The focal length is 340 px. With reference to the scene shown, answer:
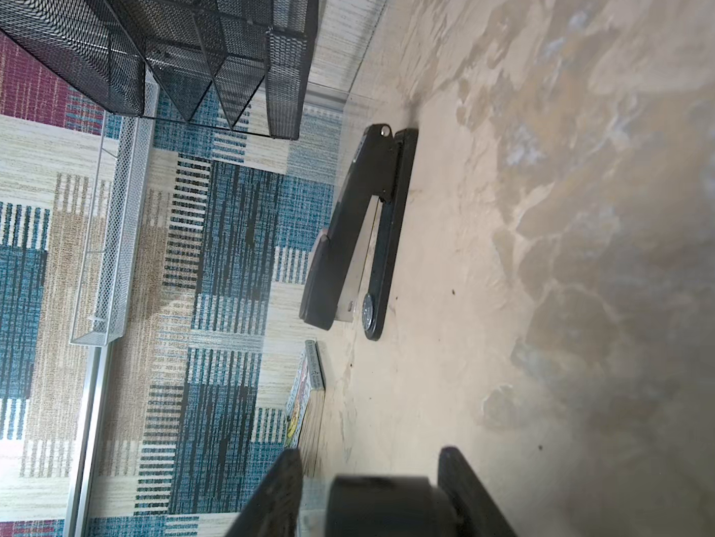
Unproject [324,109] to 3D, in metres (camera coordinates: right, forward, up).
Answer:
(-0.069, 0.734, 0.315)

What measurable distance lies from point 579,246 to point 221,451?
0.805m

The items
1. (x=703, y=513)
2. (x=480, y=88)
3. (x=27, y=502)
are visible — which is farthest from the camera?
(x=27, y=502)

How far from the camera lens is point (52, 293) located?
0.648 m

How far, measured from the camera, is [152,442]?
27.37 inches

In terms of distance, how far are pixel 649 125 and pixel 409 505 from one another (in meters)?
0.099

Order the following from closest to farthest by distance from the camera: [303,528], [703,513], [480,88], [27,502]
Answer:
[703,513], [480,88], [303,528], [27,502]

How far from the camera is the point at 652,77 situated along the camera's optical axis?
3.18 inches

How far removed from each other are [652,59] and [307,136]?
714 mm

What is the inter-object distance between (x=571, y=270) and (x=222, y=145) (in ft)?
2.401

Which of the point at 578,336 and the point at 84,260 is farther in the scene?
the point at 84,260

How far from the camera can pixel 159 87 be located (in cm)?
65.5

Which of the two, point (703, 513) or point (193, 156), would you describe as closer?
point (703, 513)

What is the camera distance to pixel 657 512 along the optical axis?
0.069 metres

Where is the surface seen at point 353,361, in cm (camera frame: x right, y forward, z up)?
(-0.4, 34.8, -8.9)

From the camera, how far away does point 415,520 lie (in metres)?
0.069

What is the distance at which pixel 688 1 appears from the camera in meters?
0.075

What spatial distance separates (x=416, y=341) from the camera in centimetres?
20.0

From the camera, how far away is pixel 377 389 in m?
0.259

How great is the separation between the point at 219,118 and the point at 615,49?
2.409 feet

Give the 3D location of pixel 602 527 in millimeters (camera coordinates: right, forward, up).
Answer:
(59, 79, -58)

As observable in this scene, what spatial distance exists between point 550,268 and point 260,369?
2.335 ft

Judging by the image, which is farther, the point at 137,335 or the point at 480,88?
the point at 137,335
